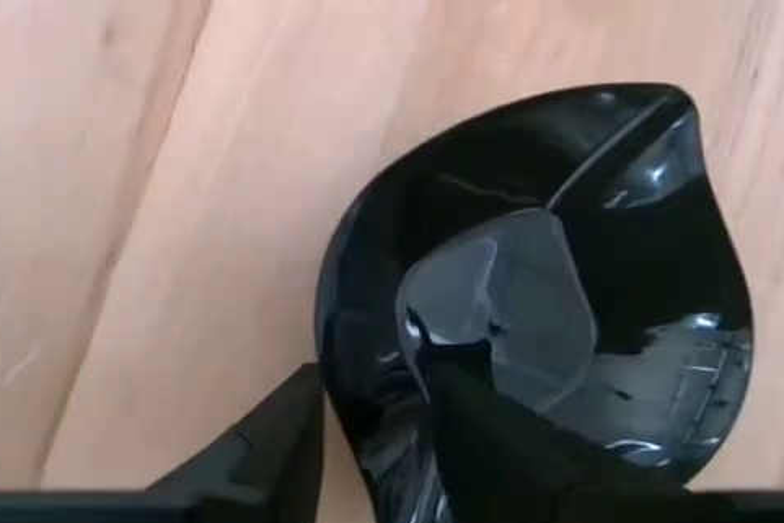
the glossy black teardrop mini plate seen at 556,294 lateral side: Right
